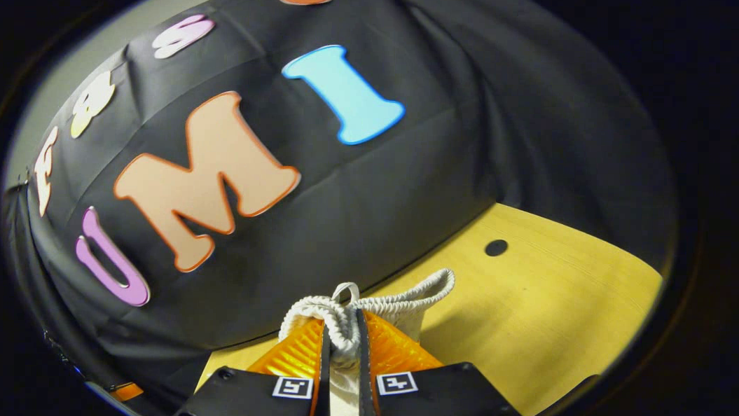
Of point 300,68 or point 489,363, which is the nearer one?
point 489,363

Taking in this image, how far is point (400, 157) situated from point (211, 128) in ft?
1.269

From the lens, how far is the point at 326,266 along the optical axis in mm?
489

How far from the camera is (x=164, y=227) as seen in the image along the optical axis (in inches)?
13.52

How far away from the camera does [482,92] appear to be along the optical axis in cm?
46.6

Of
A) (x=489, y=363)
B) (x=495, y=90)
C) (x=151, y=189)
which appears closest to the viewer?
(x=489, y=363)

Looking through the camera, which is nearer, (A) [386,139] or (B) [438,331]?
(B) [438,331]

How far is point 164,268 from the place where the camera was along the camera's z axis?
1.168 feet

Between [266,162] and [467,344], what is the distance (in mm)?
498

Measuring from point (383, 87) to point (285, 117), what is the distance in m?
0.212

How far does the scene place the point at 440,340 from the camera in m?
0.294

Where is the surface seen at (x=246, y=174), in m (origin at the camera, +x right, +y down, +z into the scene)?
(-0.230, -0.076, 0.372)

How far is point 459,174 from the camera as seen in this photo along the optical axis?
519 mm

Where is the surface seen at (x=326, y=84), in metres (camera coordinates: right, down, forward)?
(-0.075, -0.277, 0.372)

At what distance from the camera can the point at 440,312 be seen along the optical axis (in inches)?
14.11

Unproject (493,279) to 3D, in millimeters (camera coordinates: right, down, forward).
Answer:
(242, 149, 362)

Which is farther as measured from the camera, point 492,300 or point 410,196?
point 410,196

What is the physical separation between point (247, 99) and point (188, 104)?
13.1 cm

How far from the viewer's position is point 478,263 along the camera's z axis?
423 mm

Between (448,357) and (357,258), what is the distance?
0.320 meters

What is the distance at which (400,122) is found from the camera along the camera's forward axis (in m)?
0.431

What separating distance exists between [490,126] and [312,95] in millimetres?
465

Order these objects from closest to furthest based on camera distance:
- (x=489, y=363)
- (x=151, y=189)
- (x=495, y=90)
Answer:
(x=489, y=363)
(x=151, y=189)
(x=495, y=90)
